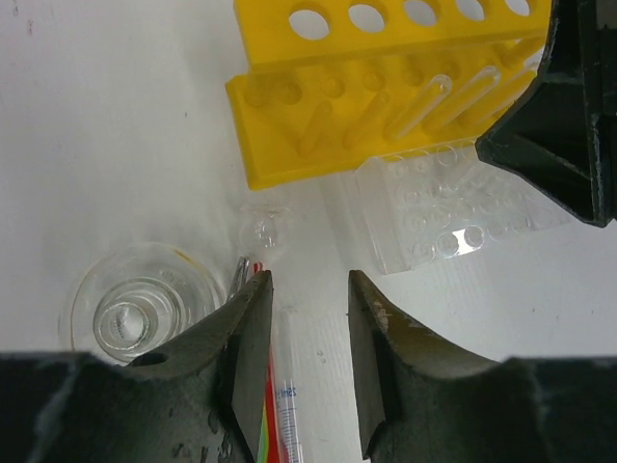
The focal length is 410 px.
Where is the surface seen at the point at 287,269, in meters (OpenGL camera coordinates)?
(-0.014, -0.025, -0.268)

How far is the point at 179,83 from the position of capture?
27.5cm

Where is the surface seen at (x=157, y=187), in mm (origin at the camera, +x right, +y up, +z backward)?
(-97, 28, -261)

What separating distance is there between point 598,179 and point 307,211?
17.1 cm

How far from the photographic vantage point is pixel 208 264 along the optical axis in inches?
10.21

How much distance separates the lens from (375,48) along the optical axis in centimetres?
20.5

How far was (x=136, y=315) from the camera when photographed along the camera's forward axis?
184 millimetres

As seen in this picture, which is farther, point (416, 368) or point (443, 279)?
point (443, 279)

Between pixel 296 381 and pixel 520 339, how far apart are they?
6.59 inches

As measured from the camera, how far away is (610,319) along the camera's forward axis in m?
0.311

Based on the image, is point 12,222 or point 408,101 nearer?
point 12,222

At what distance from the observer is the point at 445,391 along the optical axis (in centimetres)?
4.3

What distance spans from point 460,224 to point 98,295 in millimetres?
246

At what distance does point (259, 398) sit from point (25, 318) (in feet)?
0.632

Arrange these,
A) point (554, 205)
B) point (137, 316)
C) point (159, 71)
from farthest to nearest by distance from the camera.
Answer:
1. point (554, 205)
2. point (159, 71)
3. point (137, 316)

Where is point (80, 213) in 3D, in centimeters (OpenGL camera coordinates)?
(-14.0, 1.1, -24.9)

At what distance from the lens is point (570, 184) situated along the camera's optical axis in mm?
171

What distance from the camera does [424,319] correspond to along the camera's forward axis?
28.1cm

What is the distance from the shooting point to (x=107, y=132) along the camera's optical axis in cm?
26.0

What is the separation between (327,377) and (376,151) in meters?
0.155

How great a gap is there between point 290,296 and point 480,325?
0.139 m

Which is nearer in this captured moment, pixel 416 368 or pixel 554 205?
pixel 416 368

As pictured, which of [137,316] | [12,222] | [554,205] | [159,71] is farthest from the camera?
[554,205]
